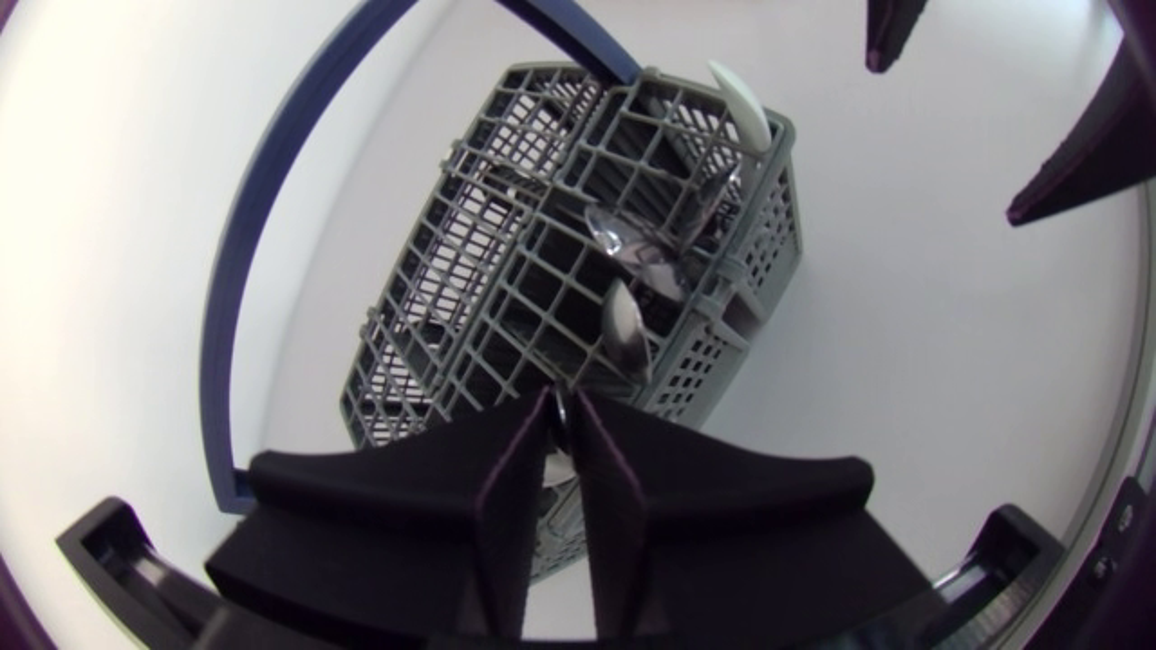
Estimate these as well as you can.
Prompt: What does the glossy metal utensil measure across (centimetres)?
Response: About 1.3 cm

Prompt: What is the real-world size of the glossy metal utensil at its longest (centimetres)?
Response: About 2.6 cm

Prompt: The shiny white spoon and the glossy metal utensil: which of them is farther from the lens?
Response: The glossy metal utensil

Prompt: how far between the shiny white spoon near [741, 100] and the smooth blue handle near [230, 271]
(in centimetres)
Response: About 13.9 cm

